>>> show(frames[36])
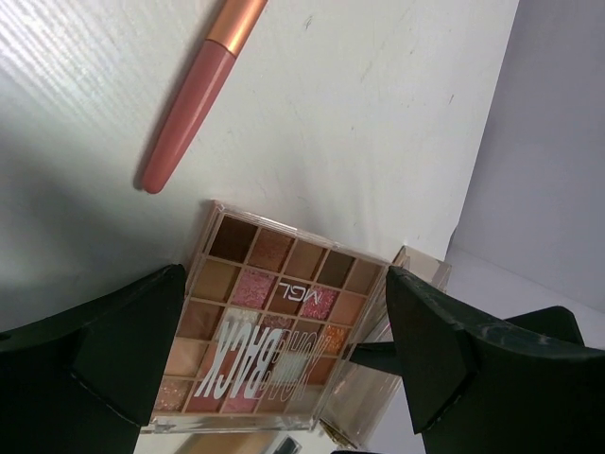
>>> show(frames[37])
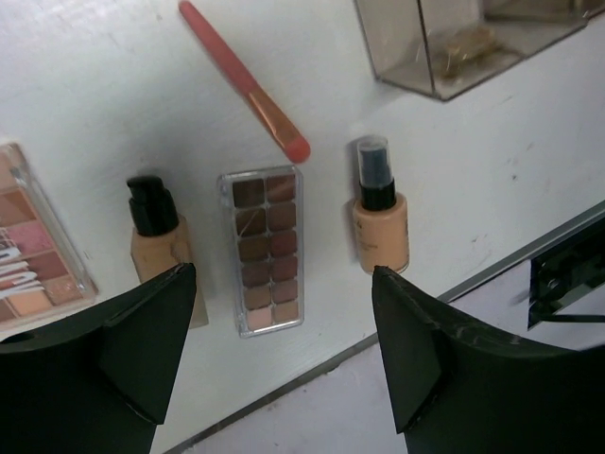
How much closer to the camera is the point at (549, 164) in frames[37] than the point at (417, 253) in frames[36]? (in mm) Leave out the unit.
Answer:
152
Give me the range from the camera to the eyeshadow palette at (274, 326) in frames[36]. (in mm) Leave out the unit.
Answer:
176
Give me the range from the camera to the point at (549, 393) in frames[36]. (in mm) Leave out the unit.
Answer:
52
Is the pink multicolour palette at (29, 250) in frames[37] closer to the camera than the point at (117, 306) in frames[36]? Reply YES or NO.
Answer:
NO
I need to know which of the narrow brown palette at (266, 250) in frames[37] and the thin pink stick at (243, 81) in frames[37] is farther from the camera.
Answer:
narrow brown palette
